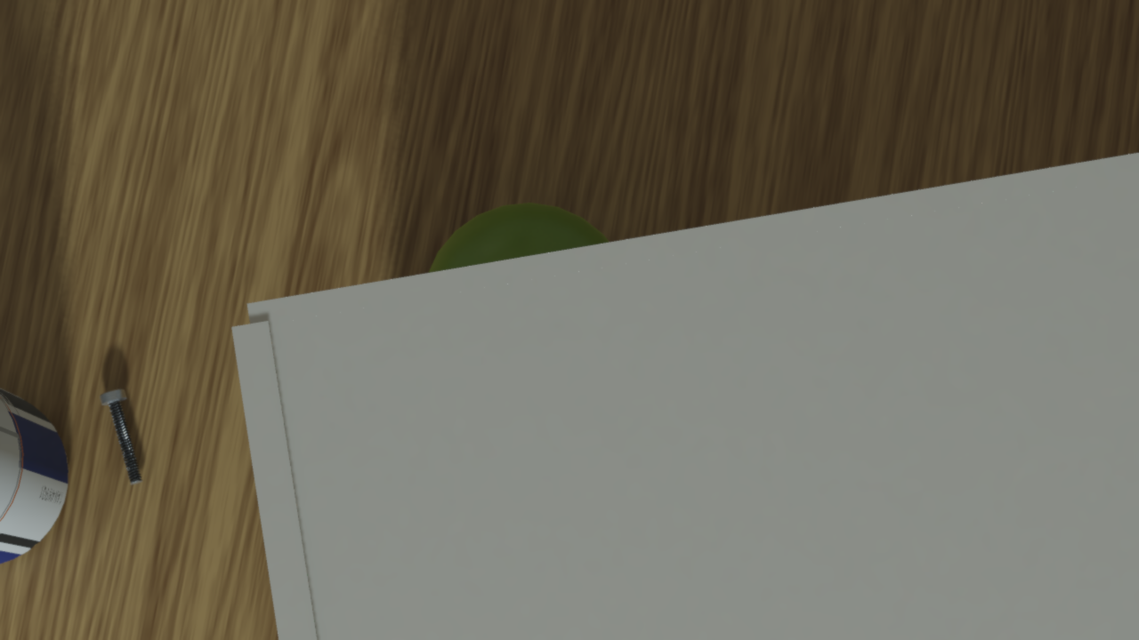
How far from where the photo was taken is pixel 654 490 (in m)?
0.353

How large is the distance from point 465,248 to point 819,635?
0.933ft

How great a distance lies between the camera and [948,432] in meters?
0.355

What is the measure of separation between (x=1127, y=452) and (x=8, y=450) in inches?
12.98

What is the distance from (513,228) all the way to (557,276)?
25.7 centimetres

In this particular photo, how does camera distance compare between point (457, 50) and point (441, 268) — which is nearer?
point (441, 268)

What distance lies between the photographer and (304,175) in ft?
2.195

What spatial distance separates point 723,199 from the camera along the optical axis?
2.192ft

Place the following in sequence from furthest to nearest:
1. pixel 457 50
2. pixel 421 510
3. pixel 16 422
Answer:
pixel 457 50 > pixel 16 422 > pixel 421 510

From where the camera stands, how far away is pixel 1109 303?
35.8 cm

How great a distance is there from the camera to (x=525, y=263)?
35.9 cm

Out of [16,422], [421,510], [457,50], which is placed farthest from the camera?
[457,50]

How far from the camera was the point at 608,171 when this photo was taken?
0.669 metres

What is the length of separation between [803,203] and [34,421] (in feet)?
0.782

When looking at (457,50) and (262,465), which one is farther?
(457,50)

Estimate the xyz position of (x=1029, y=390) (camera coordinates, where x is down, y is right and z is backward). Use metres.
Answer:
(0.012, 0.075, -0.356)

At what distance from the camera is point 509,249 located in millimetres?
610

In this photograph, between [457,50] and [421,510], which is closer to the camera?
[421,510]

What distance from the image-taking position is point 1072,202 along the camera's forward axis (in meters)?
0.361

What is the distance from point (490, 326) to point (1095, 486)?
0.102 m

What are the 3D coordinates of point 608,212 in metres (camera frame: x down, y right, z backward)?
(-0.033, 0.012, -0.667)

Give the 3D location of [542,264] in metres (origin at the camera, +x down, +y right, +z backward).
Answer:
(-0.009, -0.004, -0.359)
